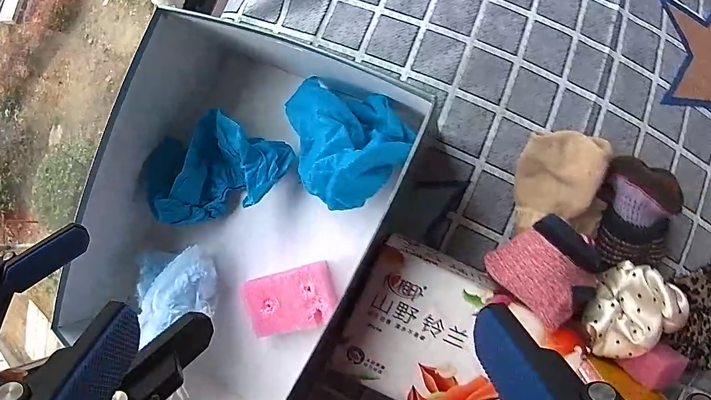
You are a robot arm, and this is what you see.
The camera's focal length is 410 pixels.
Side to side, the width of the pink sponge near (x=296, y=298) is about 4.6cm.
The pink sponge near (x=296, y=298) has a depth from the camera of 29.3cm.
